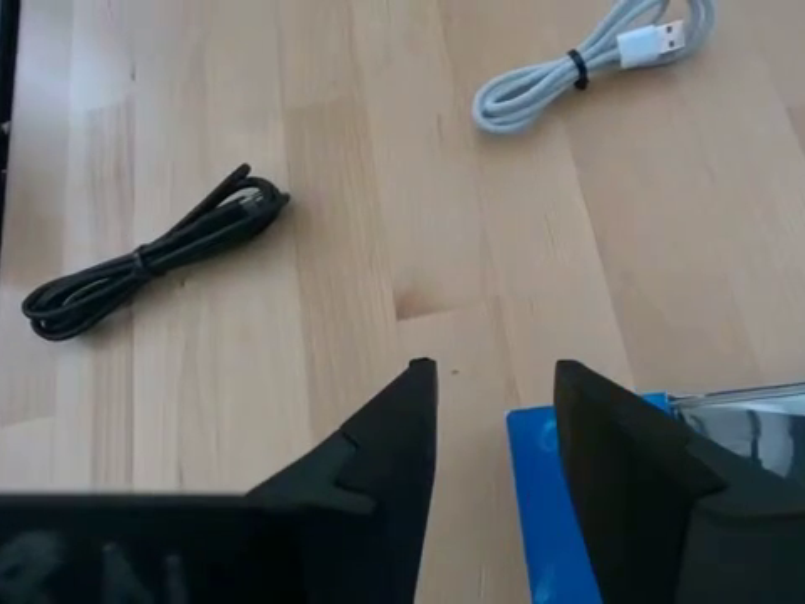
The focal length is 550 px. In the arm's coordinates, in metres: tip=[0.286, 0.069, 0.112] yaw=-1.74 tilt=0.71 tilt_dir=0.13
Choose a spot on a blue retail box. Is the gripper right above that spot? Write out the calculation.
Blue retail box: pixel (545, 504)
Where the gripper would land: (530, 421)
Error right in the image ≈ 0.003 m
Error up in the image ≈ -0.023 m
Image right, in the arm's axes = (cos(yaw), sin(yaw)) = (cos(-1.74), sin(-1.74)) = (-0.168, -0.986)
Image up, in the arm's axes = (-sin(yaw), cos(yaw)) = (0.986, -0.168)
Move = error right × image right + error up × image up = 0.003 × (-0.168, -0.986) + (-0.023) × (0.986, -0.168) = (-0.023, 0.001) m
Goal = tip + move = (0.286, 0.069) + (-0.023, 0.001) = (0.263, 0.070) m
Length of the move = √((-0.023)² + 0.001²) = 0.023 m
Lined up (within 0.02 m)? 0.023 ≥ 0.02, so no
